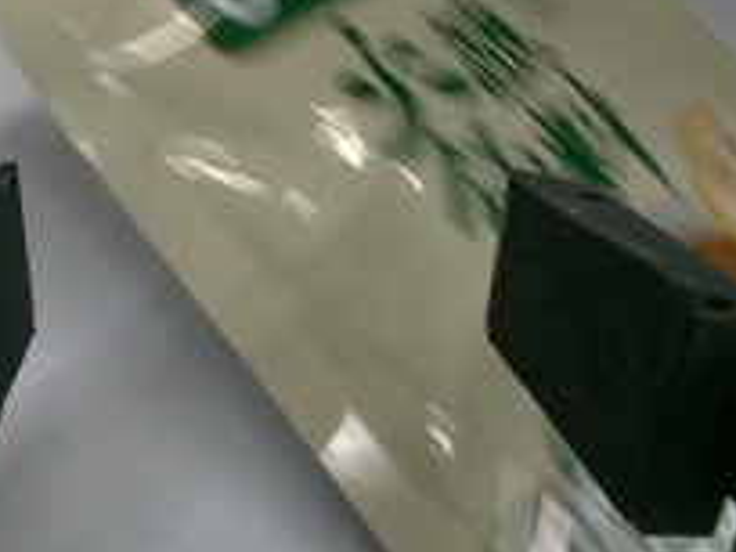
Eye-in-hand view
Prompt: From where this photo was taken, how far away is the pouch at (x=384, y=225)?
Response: ~14.4 cm.

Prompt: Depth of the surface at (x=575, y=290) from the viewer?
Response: ~9.7 cm.

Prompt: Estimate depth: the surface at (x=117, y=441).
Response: ~12.1 cm.

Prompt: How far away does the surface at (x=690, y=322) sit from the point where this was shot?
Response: ~8.1 cm.

